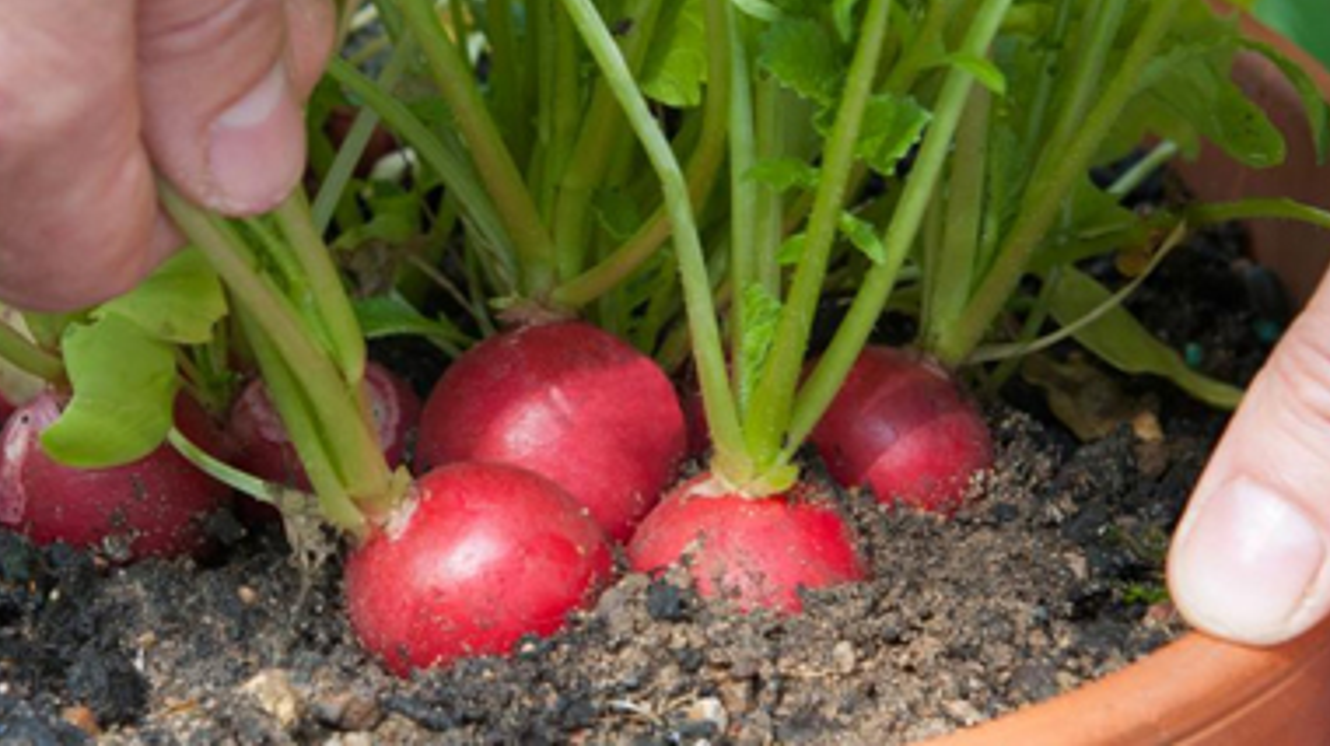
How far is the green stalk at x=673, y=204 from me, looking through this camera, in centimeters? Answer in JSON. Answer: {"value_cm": 37.1}
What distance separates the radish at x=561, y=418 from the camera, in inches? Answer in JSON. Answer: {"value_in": 15.6}
